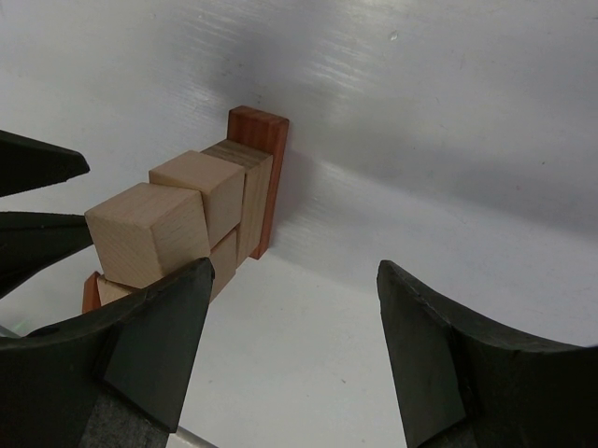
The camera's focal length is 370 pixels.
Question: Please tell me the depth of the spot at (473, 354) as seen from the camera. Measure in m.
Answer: 0.063 metres.

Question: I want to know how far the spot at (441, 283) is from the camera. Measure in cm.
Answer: 21.1 centimetres.

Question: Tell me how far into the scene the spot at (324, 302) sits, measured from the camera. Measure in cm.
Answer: 24.9 centimetres.

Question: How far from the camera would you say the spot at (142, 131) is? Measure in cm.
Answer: 23.5 centimetres.

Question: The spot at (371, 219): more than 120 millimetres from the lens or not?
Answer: Yes.

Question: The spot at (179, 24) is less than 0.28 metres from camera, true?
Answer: Yes.

